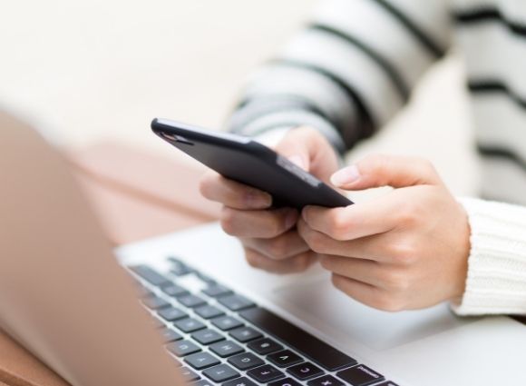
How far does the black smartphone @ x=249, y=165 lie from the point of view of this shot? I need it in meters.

Its depth is about 0.75 m.

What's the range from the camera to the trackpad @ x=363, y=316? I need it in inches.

Somewhere near 33 in.

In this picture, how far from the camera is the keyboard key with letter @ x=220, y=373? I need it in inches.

Close to 30 in.

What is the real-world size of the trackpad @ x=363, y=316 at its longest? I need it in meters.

About 0.12 m.

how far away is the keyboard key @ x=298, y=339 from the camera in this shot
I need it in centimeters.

80 cm from the camera.

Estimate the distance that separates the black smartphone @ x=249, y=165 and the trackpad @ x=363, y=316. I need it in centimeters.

That's roughly 14 cm.

